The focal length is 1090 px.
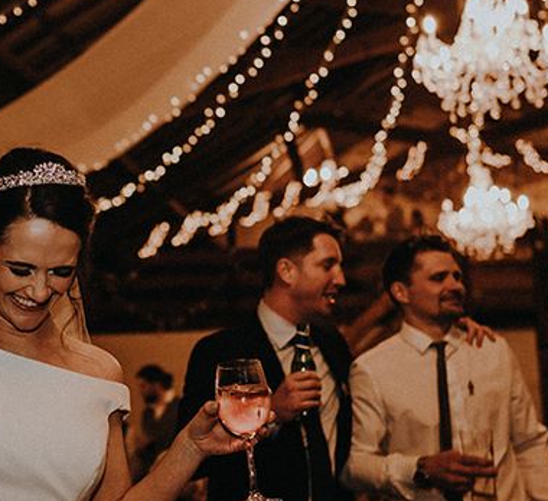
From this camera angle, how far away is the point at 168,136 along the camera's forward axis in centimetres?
1024

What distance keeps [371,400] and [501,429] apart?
38 cm

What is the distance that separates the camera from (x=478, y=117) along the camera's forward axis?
651cm

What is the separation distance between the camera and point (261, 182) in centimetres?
1247

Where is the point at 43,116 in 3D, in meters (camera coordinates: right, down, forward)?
(-0.72, -0.42, 3.35)

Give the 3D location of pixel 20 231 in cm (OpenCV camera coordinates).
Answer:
(-43, -3, 180)

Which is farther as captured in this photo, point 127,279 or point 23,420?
point 127,279

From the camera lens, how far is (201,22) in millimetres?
3218

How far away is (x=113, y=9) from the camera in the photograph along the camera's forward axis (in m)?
8.07

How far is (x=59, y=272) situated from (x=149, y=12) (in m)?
1.63

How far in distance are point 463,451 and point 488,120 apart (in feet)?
32.6

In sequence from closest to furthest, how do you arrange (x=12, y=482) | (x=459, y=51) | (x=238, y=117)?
(x=12, y=482) → (x=459, y=51) → (x=238, y=117)

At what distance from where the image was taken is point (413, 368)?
312 cm

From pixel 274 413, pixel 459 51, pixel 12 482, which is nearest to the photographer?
pixel 12 482

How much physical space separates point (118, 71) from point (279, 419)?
139cm

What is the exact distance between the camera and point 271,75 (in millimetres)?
9403

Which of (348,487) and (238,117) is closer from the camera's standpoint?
(348,487)

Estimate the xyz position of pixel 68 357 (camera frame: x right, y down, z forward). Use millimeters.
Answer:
(-365, 190, 1914)

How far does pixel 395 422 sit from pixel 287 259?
1.79 feet

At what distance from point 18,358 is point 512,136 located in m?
10.7

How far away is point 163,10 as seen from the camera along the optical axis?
3.23 m

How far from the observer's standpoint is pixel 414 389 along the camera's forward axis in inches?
122

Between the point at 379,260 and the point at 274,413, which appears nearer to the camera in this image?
the point at 274,413
